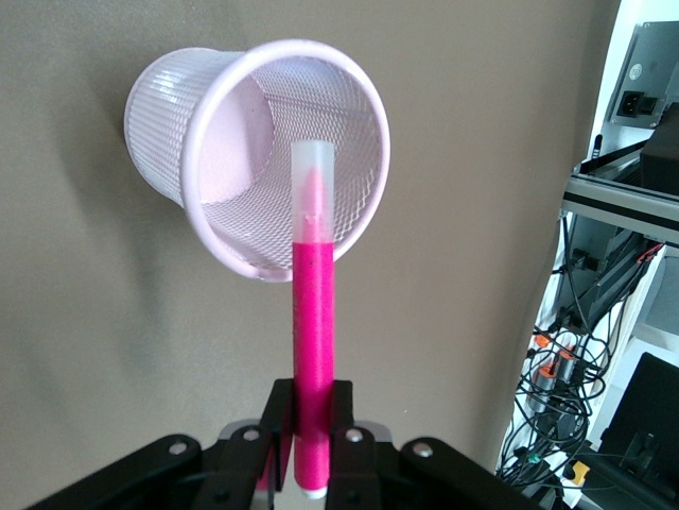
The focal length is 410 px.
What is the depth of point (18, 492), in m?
0.23
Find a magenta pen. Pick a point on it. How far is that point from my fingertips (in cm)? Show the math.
Where the fingertips would meet: pixel (315, 406), depth ≈ 16.4 cm
Magenta pen: pixel (312, 154), depth ≈ 13.8 cm
Ahead = object depth − fingertip depth = 13.8 − 16.4 = -2.6 cm
Right of the fingertips ≈ 0.1 cm
Down from the fingertips ≈ -9.4 cm
Distance = √(ahead² + right² + down²) = √((-2.6)² + 0.1² + (-9.4)²) = 9.8 cm
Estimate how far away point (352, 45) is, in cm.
26.6
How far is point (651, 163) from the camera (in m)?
0.53
